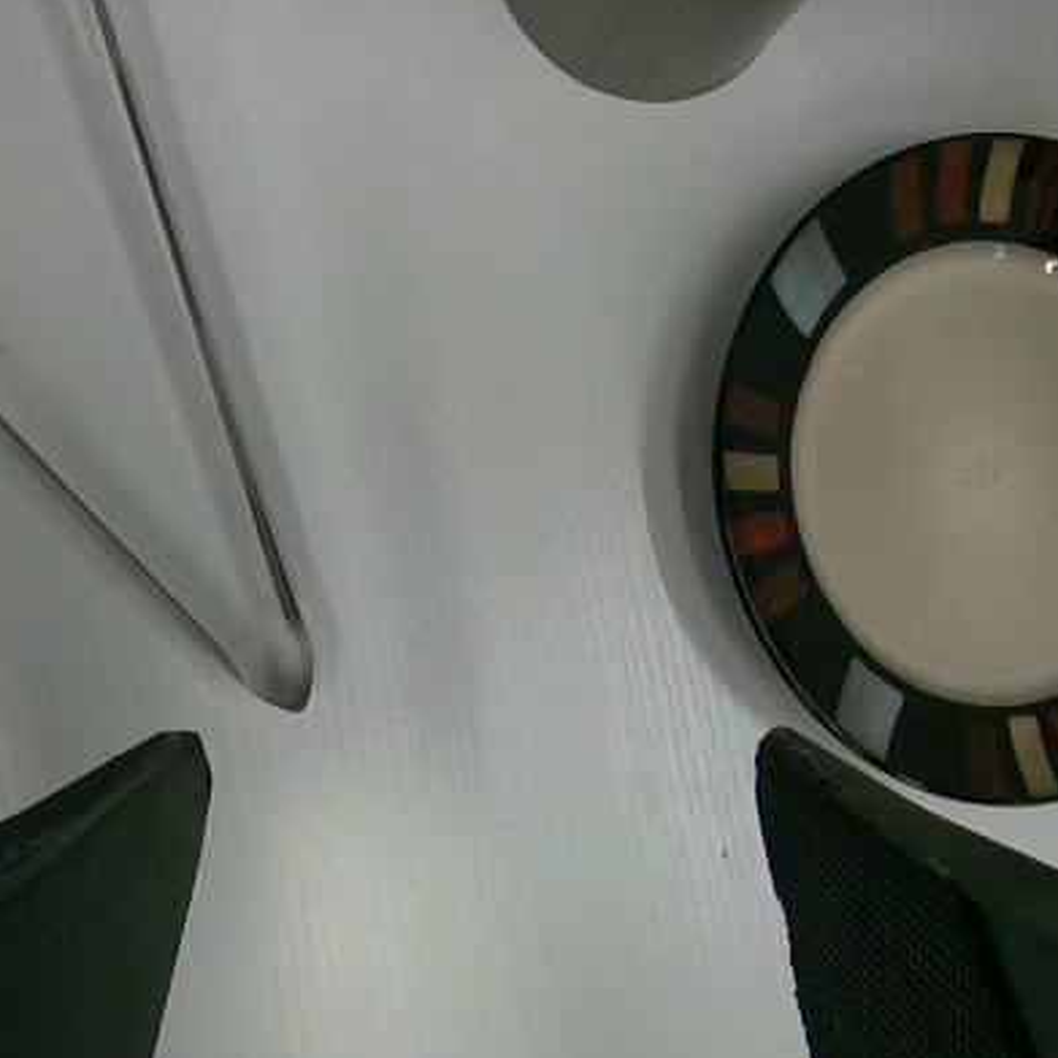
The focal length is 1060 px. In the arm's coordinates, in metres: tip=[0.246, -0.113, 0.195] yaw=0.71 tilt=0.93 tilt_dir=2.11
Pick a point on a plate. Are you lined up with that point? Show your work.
Plate: at (1007, 431)
Spot straight below the gripper: (349, 706)
Offset right in the picture: about 0.228 m
Offset up in the picture: about 0.093 m
Picture right, in the arm's axes = (cos(yaw), sin(yaw)) = (cos(0.71), sin(0.71)) = (0.758, 0.652)
Picture up, in the arm's axes = (-sin(yaw), cos(yaw)) = (-0.652, 0.758)
Move = offset right * picture right + offset up * picture up = 0.228 * (0.758, 0.652) + 0.093 * (-0.652, 0.758) = (0.112, 0.219) m
Target = tip + move = (0.246, -0.113) + (0.112, 0.219) = (0.358, 0.106) m
Length of the move = sqrt(0.112^2 + 0.219^2) = 0.246 m
Lined up (within 0.02 m)? 0.246 >= 0.02, so no
